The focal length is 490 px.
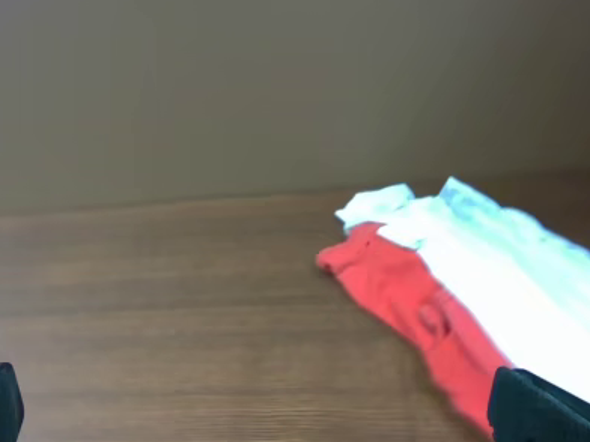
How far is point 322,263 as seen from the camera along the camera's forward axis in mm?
457

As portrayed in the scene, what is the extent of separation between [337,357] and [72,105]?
438 millimetres

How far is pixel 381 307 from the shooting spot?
40.0 centimetres

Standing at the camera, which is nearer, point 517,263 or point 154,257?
point 517,263

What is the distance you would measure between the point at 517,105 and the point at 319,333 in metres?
0.379

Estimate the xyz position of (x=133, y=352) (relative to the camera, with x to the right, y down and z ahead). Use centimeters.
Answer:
(-12.8, 10.4, 38.1)

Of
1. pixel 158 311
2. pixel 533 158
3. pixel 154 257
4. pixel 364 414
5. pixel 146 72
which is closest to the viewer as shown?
pixel 364 414

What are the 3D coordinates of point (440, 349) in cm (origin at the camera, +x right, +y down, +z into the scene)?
(9.9, 8.8, 34.2)

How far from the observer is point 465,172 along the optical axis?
618 millimetres

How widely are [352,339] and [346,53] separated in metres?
0.327

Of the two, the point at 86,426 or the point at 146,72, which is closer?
the point at 86,426

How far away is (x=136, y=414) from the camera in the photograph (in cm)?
32.6

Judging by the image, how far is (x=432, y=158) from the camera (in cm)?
61.0

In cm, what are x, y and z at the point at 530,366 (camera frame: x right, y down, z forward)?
(14.4, 8.9, 30.9)

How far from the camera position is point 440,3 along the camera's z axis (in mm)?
525

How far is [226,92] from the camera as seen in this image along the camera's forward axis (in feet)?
1.864

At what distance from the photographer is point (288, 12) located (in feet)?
1.729

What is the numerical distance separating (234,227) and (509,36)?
370mm

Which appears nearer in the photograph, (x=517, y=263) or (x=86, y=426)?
(x=86, y=426)

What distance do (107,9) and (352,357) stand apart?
17.55 inches

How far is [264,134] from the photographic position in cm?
59.3

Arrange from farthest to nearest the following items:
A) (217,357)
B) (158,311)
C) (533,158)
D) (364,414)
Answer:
(533,158) → (158,311) → (217,357) → (364,414)

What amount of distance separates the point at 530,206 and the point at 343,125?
22.5 centimetres
